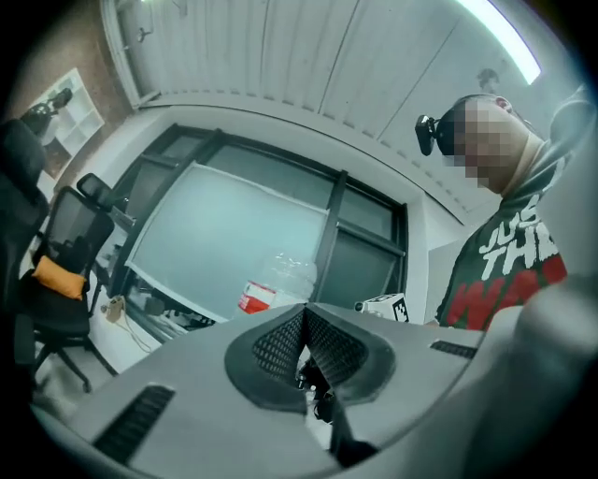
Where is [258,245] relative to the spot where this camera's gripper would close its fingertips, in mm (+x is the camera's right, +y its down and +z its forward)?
(-364, 13, 1037)

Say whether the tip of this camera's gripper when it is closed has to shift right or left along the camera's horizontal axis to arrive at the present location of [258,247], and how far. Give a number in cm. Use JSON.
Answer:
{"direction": "left", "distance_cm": 36.3}

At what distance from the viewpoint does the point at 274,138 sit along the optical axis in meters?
1.395

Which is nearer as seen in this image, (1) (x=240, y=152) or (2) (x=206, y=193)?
(2) (x=206, y=193)

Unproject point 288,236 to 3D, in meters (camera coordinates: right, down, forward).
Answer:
(-0.111, -0.012, 1.223)

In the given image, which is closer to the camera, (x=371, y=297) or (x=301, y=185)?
(x=371, y=297)

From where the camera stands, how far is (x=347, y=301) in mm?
1167

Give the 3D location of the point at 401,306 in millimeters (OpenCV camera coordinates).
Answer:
(179, 123, 205)

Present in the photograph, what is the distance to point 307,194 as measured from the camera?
148.4cm

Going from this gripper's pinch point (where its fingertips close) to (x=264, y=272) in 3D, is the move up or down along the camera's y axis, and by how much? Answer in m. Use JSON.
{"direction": "down", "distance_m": 0.065}

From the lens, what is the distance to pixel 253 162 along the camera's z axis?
1503mm

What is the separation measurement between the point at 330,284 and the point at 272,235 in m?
0.667

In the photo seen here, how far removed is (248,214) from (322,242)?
706 millimetres

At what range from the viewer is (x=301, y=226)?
127.6cm

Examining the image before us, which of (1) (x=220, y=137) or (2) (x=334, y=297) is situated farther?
(1) (x=220, y=137)

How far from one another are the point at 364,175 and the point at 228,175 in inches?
58.86

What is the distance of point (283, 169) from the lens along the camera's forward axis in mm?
1534

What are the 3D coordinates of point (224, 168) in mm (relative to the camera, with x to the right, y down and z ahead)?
(-878, -794, 1412)

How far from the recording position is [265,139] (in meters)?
1.428

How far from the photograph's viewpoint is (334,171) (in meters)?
1.526

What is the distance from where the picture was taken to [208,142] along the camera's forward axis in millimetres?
1313

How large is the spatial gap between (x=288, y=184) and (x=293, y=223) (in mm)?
496

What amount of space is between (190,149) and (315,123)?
162.2 centimetres

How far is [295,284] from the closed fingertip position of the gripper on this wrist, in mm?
380

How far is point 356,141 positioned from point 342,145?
0.174m
